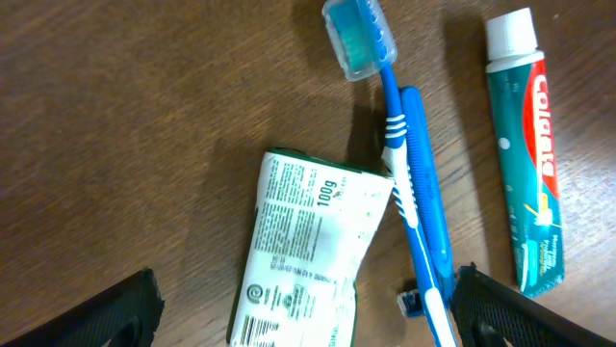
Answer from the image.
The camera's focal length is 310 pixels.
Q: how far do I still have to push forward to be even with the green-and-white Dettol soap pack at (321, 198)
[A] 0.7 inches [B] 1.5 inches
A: B
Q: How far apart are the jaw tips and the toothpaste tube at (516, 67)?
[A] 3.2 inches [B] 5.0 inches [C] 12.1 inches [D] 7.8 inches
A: B
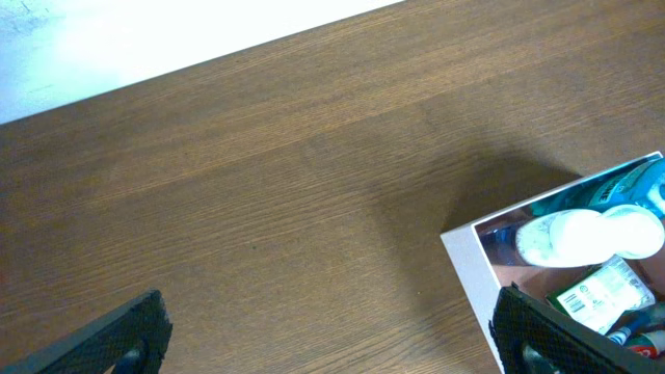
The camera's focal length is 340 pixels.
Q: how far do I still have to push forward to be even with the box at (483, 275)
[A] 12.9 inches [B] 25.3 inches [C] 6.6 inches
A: C
